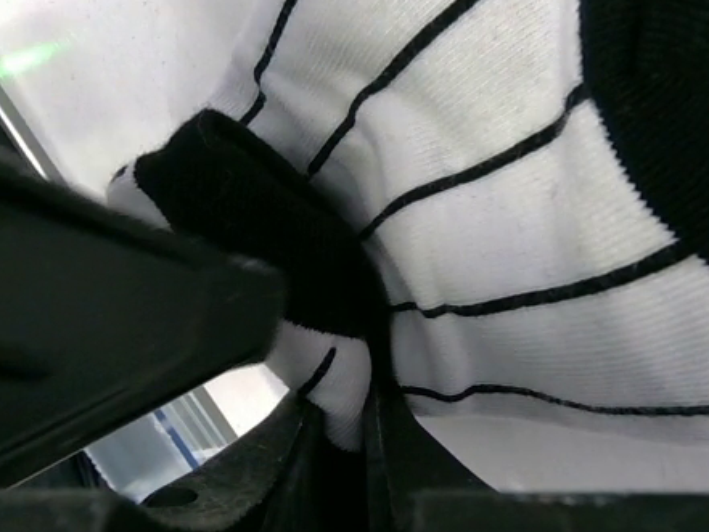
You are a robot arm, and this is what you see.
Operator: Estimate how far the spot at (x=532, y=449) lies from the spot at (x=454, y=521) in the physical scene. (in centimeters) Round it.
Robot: 10cm
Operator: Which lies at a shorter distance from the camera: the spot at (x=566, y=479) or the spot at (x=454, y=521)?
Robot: the spot at (x=454, y=521)
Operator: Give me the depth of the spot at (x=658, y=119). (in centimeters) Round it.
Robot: 7cm
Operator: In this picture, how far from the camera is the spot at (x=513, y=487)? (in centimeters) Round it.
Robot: 14cm
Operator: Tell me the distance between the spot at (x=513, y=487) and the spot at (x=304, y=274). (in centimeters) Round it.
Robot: 7cm
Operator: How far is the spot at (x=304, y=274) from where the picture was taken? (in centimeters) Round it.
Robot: 11cm
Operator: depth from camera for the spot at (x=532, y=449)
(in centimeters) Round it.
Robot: 12cm
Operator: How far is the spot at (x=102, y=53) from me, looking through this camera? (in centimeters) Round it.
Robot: 18cm
